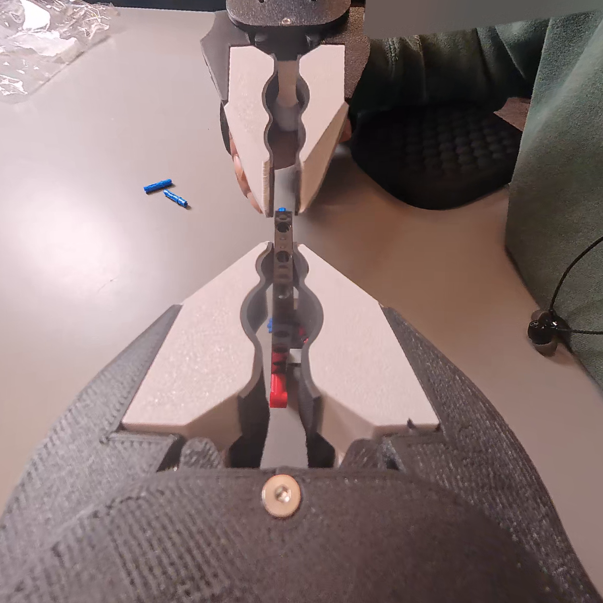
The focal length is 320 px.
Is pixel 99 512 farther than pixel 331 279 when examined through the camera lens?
No

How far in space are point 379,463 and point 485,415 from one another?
0.085 feet

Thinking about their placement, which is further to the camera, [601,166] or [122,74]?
[122,74]

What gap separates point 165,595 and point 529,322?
0.847ft

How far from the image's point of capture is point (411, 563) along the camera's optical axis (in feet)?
0.156

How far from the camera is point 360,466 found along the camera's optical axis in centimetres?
6.0

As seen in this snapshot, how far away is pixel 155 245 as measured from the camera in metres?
0.230

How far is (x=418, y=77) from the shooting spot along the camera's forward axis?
287 millimetres

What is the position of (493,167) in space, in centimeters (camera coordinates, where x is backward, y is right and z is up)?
(-28.9, 17.2, 12.3)

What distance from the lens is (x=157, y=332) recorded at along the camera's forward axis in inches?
3.34

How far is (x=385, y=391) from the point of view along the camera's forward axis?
7.4 centimetres

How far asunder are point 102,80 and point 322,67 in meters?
0.325

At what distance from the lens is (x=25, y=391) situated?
0.562 feet

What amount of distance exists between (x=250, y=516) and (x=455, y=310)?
0.215m

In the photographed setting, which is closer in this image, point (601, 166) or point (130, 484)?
point (130, 484)

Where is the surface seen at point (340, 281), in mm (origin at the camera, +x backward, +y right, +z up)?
(-108, 13, 7)

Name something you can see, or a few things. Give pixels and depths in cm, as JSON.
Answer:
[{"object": "black holed beam", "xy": [283, 267], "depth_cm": 12.0}, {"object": "worktop", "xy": [26, 267], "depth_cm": 20.9}]

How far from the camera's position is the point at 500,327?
0.747 feet
